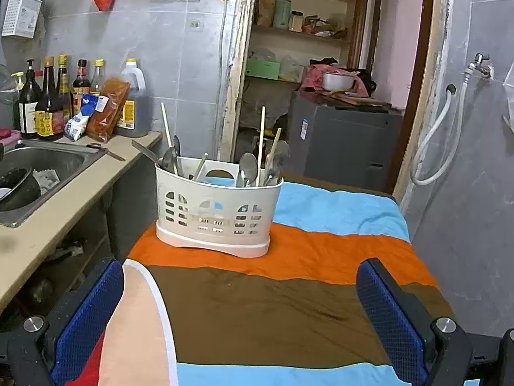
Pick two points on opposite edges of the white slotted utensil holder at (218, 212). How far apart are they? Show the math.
Physical span ≈ 17.6 cm
Edges: (157, 207), (272, 221)
Span in pixels = √((272 - 157)² + (221 - 207)²) = 116 px
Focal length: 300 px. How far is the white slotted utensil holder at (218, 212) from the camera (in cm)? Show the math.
Distance from the camera = focal length × physical span / span in pixels = 300 × 17.6 / 116 = 45.5 cm
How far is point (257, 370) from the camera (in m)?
0.270
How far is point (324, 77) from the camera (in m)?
1.564
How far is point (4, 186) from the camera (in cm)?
65.0
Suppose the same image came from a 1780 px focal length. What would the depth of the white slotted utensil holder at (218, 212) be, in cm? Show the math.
Distance from the camera = focal length × physical span / span in pixels = 1780 × 17.6 / 116 = 270.1 cm
